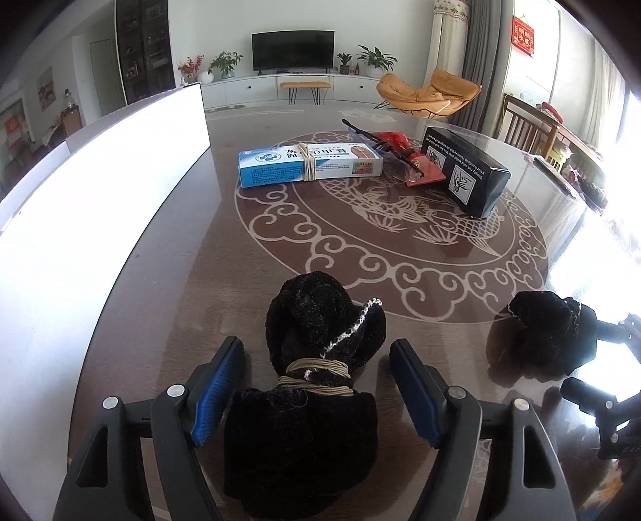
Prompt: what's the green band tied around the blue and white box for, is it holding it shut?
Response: the band is tan, not green

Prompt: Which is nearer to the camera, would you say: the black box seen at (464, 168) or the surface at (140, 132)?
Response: The surface at (140, 132)

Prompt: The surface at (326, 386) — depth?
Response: 8.3 cm

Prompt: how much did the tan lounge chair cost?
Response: can't tell from a photo

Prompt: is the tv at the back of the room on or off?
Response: it looks off, the screen is dark

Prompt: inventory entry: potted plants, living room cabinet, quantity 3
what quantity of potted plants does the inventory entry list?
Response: the entry lists 3 potted plants.

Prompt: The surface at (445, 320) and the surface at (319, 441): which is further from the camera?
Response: The surface at (445, 320)

